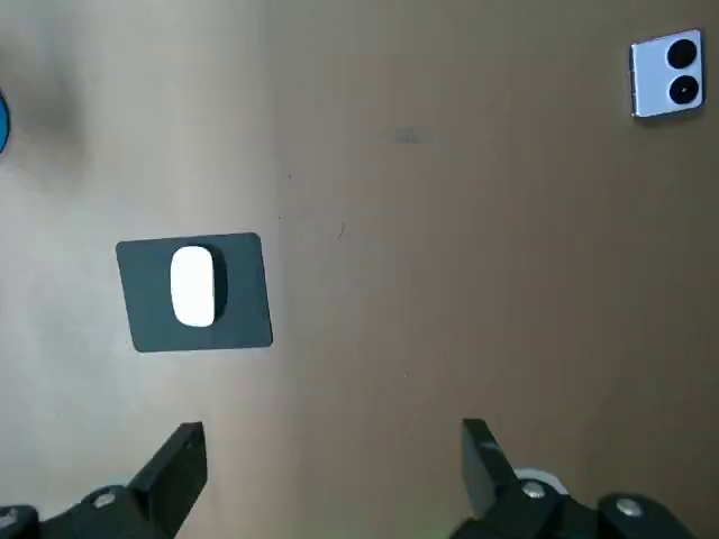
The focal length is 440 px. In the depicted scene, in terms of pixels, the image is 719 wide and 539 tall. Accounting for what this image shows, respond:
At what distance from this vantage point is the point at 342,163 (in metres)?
0.56

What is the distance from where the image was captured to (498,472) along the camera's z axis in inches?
4.30

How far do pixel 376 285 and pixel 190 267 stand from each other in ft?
0.83

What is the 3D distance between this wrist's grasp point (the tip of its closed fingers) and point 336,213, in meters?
0.44

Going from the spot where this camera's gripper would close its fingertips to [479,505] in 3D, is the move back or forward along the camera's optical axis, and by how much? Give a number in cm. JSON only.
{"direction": "back", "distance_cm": 3.6}

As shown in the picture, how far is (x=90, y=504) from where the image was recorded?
9.3 centimetres

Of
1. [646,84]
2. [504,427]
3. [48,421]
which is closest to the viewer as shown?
[646,84]

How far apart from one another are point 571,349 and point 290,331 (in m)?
0.38

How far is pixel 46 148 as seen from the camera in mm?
584

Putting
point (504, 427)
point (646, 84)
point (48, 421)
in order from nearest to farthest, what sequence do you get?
point (646, 84), point (504, 427), point (48, 421)

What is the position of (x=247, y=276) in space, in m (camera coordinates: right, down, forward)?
(-0.156, 0.007, 0.598)

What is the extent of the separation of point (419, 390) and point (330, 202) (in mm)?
287

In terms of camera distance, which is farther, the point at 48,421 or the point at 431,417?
the point at 48,421

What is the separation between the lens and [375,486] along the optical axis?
2.110 feet

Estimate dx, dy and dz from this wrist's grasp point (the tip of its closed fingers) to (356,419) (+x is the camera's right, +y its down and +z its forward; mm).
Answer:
(2, 159, 470)

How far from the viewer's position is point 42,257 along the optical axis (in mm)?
613

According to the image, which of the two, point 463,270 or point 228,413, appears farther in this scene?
point 228,413

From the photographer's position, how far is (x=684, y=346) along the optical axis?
1.884 feet

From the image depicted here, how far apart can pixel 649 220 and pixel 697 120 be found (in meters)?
0.13

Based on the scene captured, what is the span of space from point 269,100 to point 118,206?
0.25m

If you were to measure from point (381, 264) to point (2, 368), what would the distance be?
59.1 cm

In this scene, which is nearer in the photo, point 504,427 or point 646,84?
point 646,84

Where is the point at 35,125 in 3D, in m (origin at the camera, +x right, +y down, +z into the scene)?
(-0.437, -0.197, 0.579)

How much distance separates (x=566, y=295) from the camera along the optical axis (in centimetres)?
57.3

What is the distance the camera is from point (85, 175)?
587mm

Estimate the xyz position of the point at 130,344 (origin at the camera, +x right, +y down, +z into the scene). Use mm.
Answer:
(-334, 106, 629)

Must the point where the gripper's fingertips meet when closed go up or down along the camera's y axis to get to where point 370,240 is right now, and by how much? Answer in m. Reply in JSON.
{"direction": "up", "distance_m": 0.095}
